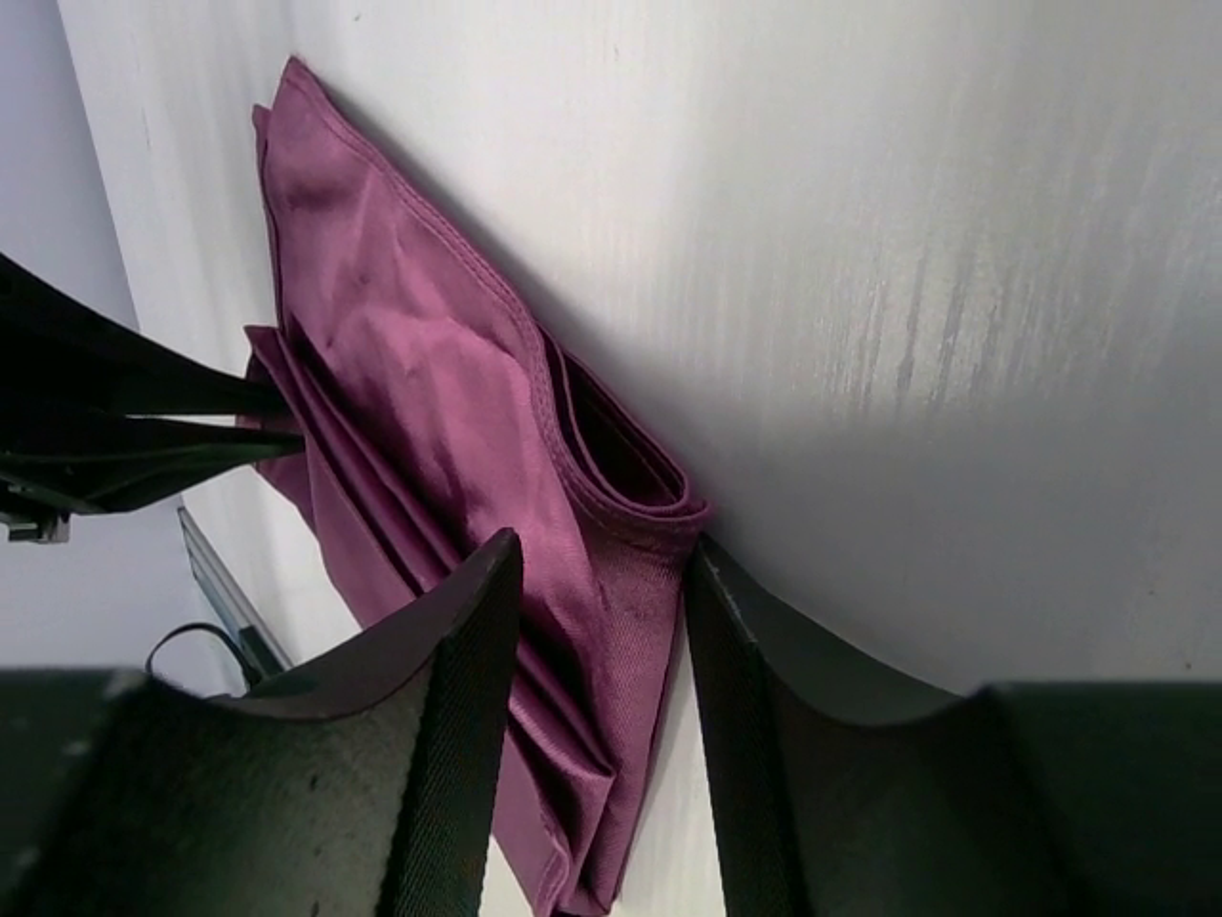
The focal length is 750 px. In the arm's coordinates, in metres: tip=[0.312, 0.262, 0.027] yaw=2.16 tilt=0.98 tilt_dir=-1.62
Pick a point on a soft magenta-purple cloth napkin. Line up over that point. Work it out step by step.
Soft magenta-purple cloth napkin: pixel (451, 428)
Spot straight below the gripper: (604, 546)
Gap right in the picture ≈ -0.076 m
Gap up in the picture ≈ 0.004 m
Picture right, in the arm's axes = (cos(yaw), sin(yaw)) = (cos(2.16), sin(2.16)) = (-0.556, 0.831)
Picture up, in the arm's axes = (-sin(yaw), cos(yaw)) = (-0.831, -0.556)
Move = gap right * picture right + gap up * picture up = -0.076 * (-0.556, 0.831) + 0.004 * (-0.831, -0.556) = (0.039, -0.065) m
New position = tip + move = (0.312, 0.262) + (0.039, -0.065) = (0.351, 0.197) m
Length of the move = sqrt(0.039^2 + (-0.065)^2) = 0.076 m
Already lined up (within 0.02 m)? 0.076 >= 0.02, so no
